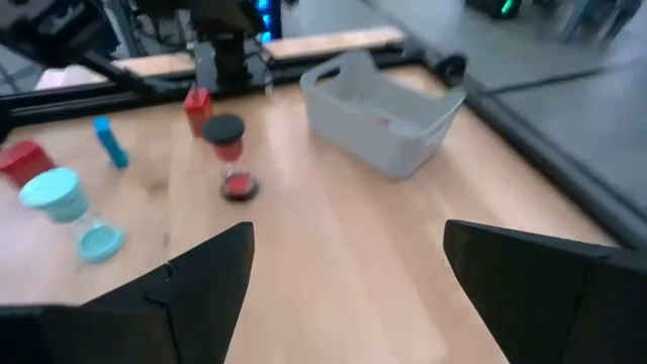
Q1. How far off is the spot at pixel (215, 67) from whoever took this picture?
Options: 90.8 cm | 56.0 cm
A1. 56.0 cm

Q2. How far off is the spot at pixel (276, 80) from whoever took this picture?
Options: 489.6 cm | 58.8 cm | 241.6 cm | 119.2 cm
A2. 58.8 cm

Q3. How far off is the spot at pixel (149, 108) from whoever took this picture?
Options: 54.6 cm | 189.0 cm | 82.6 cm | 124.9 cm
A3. 54.6 cm

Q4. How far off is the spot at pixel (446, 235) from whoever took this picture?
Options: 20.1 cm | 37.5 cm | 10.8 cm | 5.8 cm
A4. 10.8 cm

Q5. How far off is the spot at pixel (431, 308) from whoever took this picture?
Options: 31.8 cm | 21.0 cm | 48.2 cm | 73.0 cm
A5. 31.8 cm

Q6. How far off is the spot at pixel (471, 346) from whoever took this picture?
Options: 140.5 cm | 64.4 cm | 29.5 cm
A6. 29.5 cm

